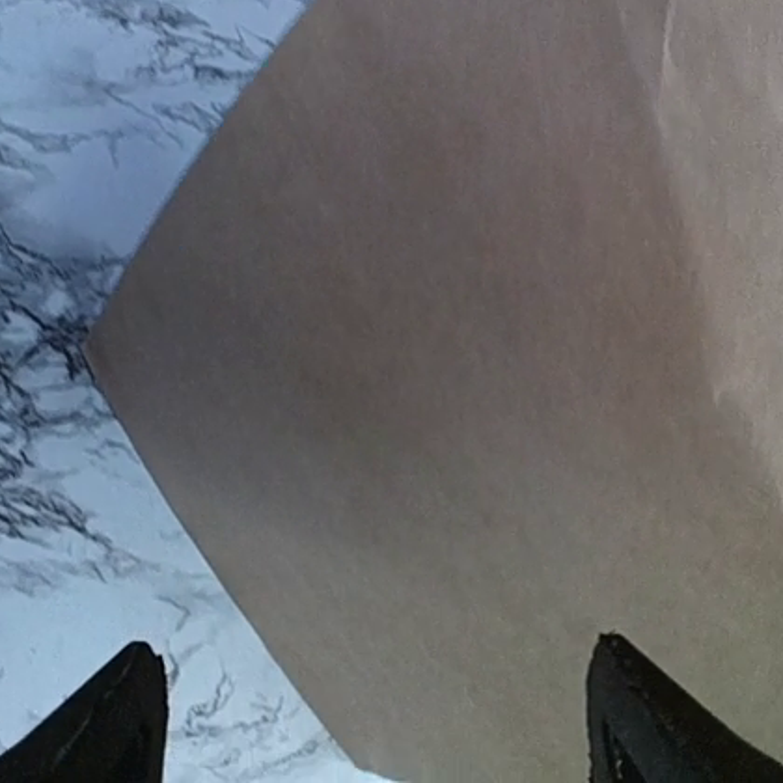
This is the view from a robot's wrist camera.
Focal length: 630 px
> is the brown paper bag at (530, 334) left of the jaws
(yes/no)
no
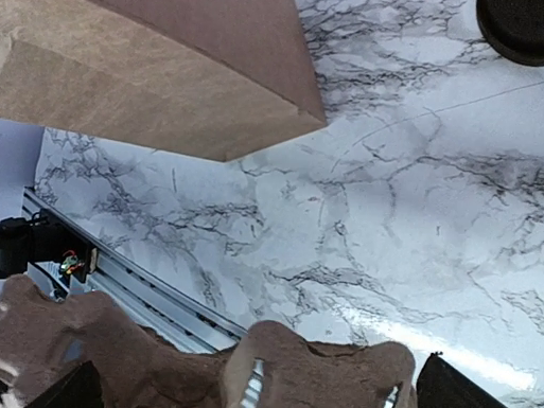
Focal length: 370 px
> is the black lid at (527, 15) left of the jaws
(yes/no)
no
